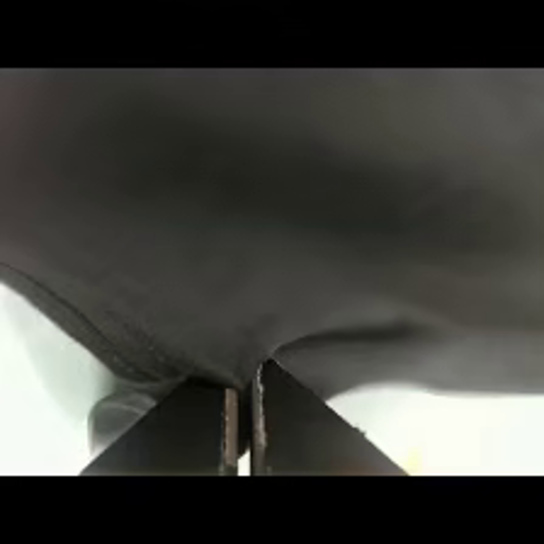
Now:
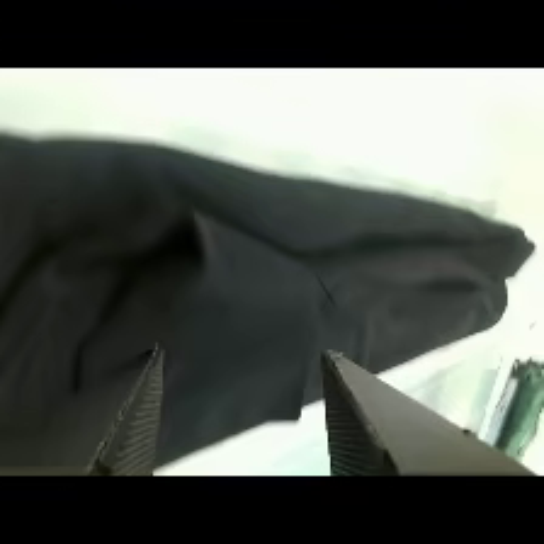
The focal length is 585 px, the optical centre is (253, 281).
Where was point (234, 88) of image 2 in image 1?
out of view
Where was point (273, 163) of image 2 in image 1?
out of view
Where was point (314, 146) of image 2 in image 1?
out of view
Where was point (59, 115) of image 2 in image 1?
out of view
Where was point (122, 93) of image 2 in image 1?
out of view
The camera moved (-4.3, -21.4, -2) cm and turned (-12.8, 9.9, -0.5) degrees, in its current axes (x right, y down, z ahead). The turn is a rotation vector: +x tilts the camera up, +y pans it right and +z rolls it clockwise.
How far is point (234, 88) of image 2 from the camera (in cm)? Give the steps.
In image 1: out of view, so can't triangulate
Depth by eye ≈ 27.5 cm
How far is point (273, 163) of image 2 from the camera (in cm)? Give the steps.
In image 1: out of view, so can't triangulate
Depth by eye ≈ 31.5 cm
